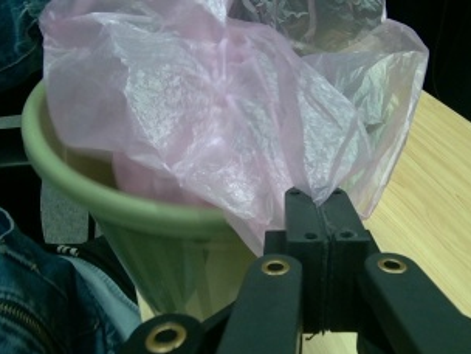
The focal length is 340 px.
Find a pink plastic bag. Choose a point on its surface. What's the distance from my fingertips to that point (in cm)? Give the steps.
Where the fingertips would meet: pixel (311, 205), depth ≈ 11.2 cm
Pink plastic bag: pixel (223, 121), depth ≈ 14.2 cm
Forward = object depth - fingertip depth = 14.2 - 11.2 = 3.0 cm
Right of the fingertips ≈ -3.4 cm
Down from the fingertips ≈ -3.3 cm
Straight-line distance = √(forward² + right² + down²) = √(3.0² + (-3.4)² + (-3.3)²) = 5.6 cm
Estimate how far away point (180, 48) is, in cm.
16.0
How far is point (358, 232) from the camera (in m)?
0.083
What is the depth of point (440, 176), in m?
0.492
